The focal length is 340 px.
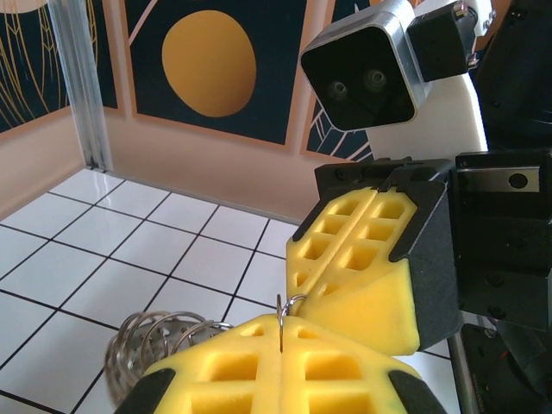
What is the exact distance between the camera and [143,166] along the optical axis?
75.2cm

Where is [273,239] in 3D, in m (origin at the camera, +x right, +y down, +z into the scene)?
(-0.001, 0.053, 0.592)

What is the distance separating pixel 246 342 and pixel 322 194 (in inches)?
4.75

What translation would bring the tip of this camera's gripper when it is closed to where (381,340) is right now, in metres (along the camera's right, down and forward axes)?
(0.033, 0.008, 0.014)

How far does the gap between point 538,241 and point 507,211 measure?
0.015m

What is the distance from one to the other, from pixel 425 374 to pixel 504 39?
0.389 metres

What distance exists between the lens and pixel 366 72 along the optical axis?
5.29 inches

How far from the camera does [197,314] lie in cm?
44.9

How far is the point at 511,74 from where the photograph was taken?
17.3 centimetres

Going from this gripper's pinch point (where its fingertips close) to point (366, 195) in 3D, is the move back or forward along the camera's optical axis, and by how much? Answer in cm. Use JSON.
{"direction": "forward", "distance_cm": 4.3}

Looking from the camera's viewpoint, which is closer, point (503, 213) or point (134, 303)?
point (503, 213)

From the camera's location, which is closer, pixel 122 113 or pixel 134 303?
pixel 134 303

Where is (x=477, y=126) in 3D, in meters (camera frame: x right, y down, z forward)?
(0.084, -0.034, 0.140)

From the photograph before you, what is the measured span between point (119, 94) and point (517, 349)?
74.1 cm

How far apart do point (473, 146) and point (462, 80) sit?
29mm

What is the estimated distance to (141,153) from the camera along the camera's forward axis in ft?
2.409

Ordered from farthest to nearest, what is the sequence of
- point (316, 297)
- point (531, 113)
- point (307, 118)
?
point (307, 118) > point (531, 113) > point (316, 297)

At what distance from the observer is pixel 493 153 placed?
5.30 inches

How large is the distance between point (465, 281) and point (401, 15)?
10.9 cm

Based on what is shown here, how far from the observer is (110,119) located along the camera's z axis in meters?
0.708

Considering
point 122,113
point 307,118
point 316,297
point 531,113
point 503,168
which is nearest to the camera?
point 316,297

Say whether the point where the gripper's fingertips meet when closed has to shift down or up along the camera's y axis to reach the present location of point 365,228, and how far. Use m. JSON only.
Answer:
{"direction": "up", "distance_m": 0.027}

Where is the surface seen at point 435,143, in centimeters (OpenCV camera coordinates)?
(7.2, -2.9, 15.2)

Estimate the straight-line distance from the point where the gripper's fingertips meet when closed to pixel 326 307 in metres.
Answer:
0.019

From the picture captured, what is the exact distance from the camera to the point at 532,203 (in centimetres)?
12.7

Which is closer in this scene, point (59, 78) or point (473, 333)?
point (473, 333)

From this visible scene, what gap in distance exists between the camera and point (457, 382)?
0.417m
